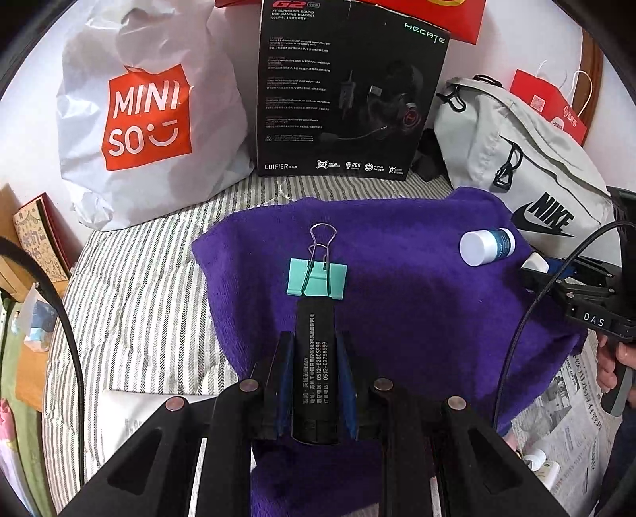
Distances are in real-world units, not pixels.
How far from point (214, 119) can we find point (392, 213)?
187 mm

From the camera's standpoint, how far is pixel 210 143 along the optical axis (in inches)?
7.40

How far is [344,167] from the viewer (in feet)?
0.96

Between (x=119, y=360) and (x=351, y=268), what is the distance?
206mm

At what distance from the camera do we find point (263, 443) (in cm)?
9.7

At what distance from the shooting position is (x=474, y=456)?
0.136ft

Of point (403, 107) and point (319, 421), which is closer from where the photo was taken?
point (319, 421)

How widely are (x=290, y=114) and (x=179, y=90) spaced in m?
0.14

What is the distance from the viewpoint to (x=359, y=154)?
11.00 inches

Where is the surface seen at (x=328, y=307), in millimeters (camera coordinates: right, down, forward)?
(8, 16, 128)

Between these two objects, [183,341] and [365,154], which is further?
[365,154]

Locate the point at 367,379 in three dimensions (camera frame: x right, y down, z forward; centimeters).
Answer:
(1.9, 3.8, 8.2)

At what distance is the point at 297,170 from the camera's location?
28.7 cm

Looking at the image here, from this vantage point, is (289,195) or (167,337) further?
(289,195)

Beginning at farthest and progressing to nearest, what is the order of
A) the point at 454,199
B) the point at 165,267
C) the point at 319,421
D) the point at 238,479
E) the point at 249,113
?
the point at 454,199 → the point at 249,113 → the point at 165,267 → the point at 319,421 → the point at 238,479

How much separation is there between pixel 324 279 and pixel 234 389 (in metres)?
0.11

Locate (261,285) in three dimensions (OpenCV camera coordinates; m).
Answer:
(-0.038, 0.007, 0.175)

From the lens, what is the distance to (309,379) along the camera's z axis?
105 millimetres

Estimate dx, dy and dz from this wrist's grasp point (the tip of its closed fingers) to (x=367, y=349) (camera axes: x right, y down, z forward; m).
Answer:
(0.037, 0.016, 0.029)

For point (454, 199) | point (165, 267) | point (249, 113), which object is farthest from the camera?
point (454, 199)

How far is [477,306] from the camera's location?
0.19 metres

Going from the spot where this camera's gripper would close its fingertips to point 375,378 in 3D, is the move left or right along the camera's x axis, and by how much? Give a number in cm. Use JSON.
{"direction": "right", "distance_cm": 2.3}

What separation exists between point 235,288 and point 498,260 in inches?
11.10

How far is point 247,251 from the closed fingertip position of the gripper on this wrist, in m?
0.09

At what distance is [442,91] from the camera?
259 millimetres

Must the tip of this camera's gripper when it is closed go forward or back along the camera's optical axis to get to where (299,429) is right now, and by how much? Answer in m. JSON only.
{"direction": "back", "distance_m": 0.038}

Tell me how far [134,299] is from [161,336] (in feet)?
0.16
